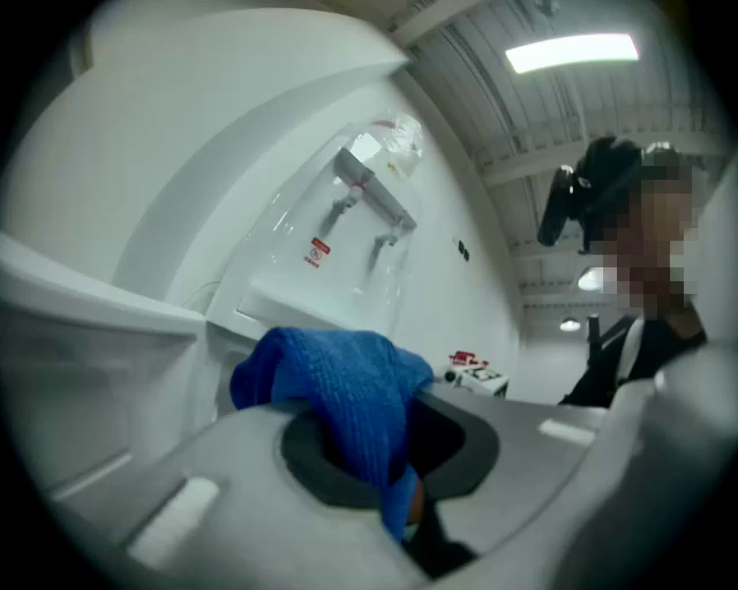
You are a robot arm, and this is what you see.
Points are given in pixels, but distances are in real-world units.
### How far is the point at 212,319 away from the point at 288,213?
About 16.6 centimetres, straight-line.

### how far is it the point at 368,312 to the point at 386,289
It comes to 6.9 centimetres.

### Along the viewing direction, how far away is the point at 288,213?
About 21.6 centimetres from the camera.

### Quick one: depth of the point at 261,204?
The point at 261,204 sits about 41.2 centimetres away.

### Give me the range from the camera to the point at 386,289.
Roughly 37.1 centimetres.

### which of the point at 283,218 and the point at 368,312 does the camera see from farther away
The point at 368,312 sits farther back.

